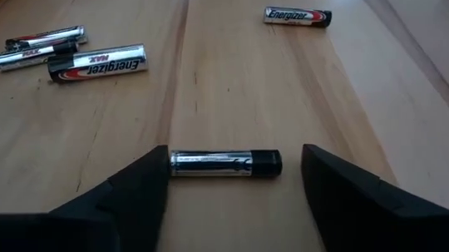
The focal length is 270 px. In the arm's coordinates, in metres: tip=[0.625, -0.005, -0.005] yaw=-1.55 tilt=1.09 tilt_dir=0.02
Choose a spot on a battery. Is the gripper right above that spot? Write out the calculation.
Battery: pixel (224, 163)
Going straight down, the gripper lands at: (229, 155)
Gap right in the picture ≈ -0.002 m
Gap up in the picture ≈ -0.004 m
Picture right, in the arm's axes = (cos(yaw), sin(yaw)) = (cos(-1.55), sin(-1.55)) = (0.021, -1.000)
Picture up, in the arm's axes = (-sin(yaw), cos(yaw)) = (1.000, 0.021)
Move = gap right × picture right + gap up × picture up = -0.002 × (0.021, -1.000) + (-0.004) × (1.000, 0.021) = (-0.004, 0.002) m
Target = tip + move = (0.625, -0.005) + (-0.004, 0.002) = (0.621, -0.003) m
Length of the move = √((-0.004)² + 0.002²) = 0.004 m
Lined up (within 0.02 m)? 0.004 < 0.02, so yes
